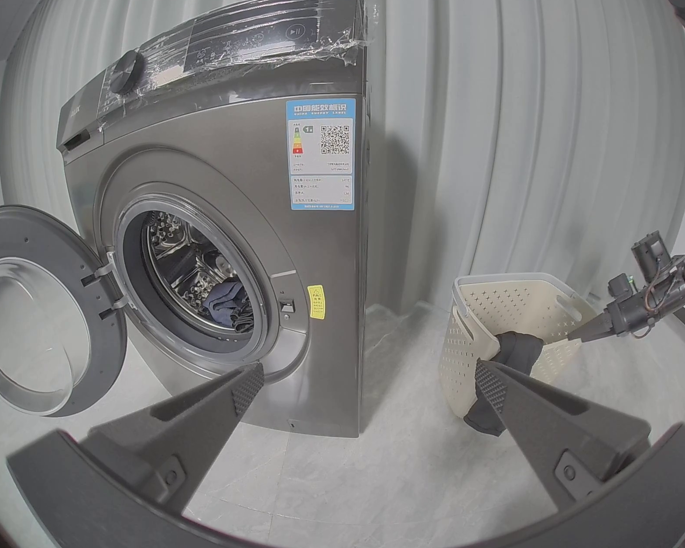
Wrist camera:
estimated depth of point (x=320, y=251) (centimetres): 25.6
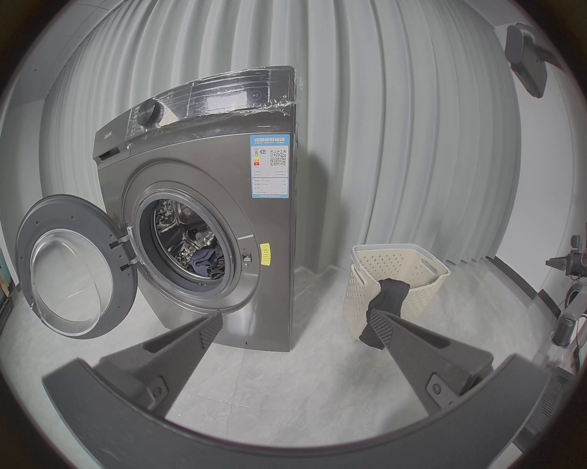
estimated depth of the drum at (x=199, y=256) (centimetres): 55.0
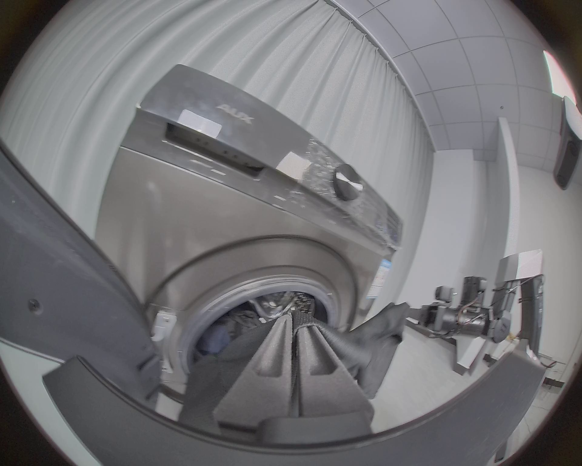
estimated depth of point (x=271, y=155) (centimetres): 17.1
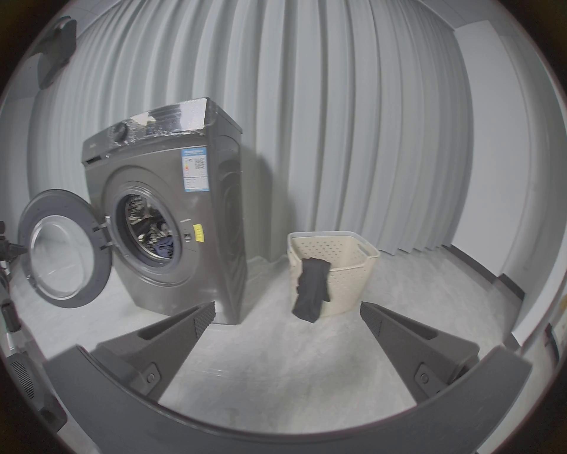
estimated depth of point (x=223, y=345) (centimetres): 51.3
